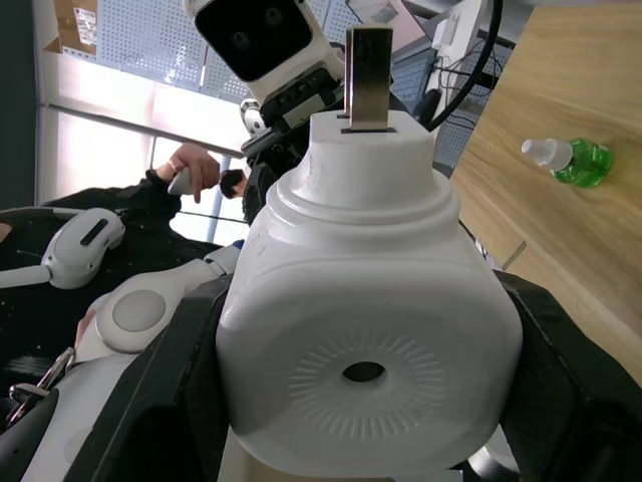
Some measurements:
Could you tell me the width of the bottle located at x=580, y=163?
(a) 1.5 cm
(b) 2.5 cm
(c) 4.2 cm
(d) 0.9 cm
Answer:
c
how long is the bottle located at x=580, y=163
(a) 5.2 cm
(b) 9.2 cm
(c) 16.2 cm
Answer:
b
How far apart are the metal prong located at x=371, y=45 and the bottle located at x=580, y=163 in real space, point to point?
(a) 62.4 cm
(b) 41.9 cm
Answer:
b
What's the depth to the metal prong located at x=371, y=45?
(a) 1.8 cm
(b) 4.3 cm
(c) 2.8 cm
(d) 6.5 cm
Answer:
d
what is distance of the bottle located at x=580, y=163 to the camera
(a) 82.7 cm
(b) 39.4 cm
Answer:
b
